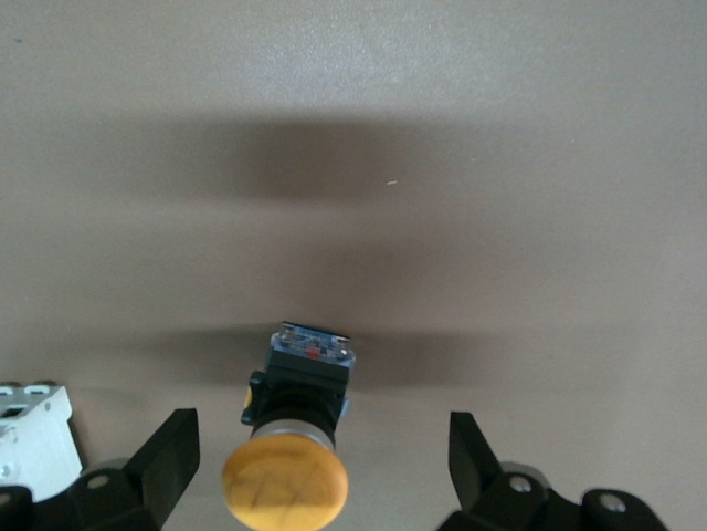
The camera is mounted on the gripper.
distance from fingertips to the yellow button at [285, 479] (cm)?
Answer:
3.8 cm
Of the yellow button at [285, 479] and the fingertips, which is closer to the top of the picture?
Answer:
the fingertips
